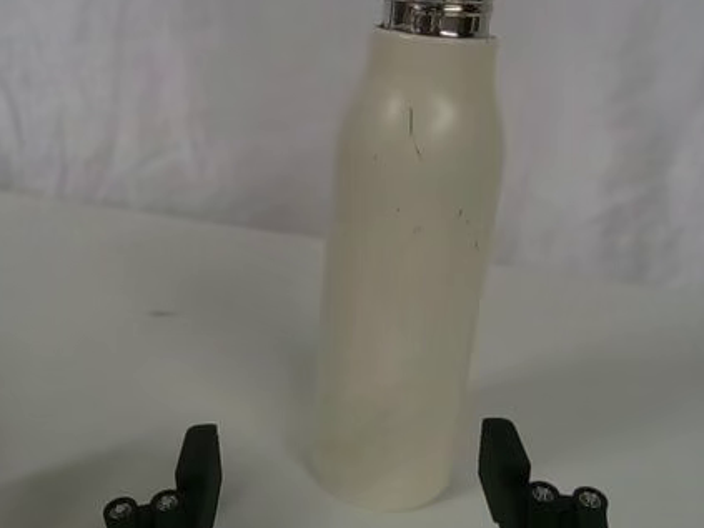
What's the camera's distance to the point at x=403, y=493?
About 0.298 metres from the camera.
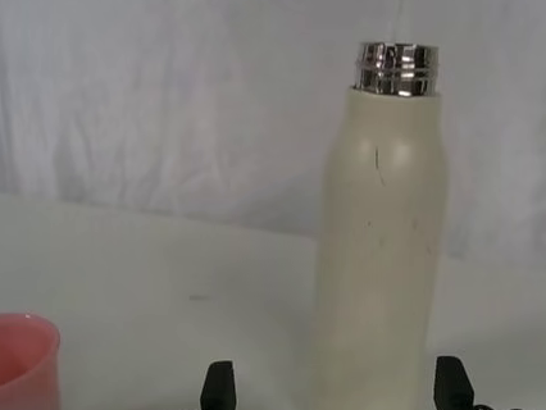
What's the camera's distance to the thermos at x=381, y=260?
About 0.246 metres from the camera.
